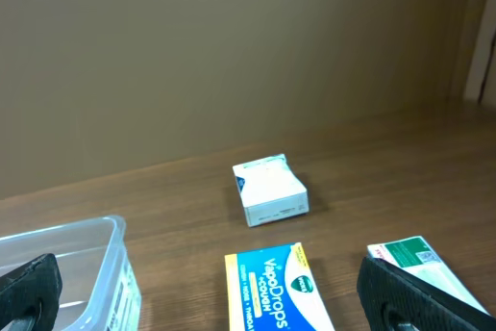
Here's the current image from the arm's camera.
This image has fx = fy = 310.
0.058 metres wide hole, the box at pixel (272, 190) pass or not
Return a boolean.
false

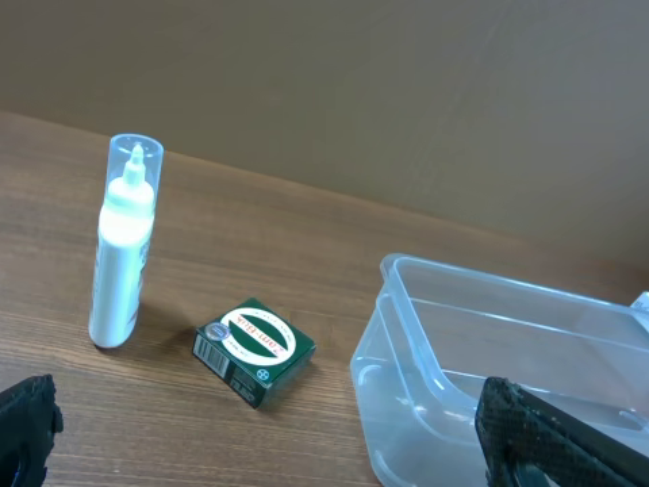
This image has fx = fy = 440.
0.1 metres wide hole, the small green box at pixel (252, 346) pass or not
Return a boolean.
true

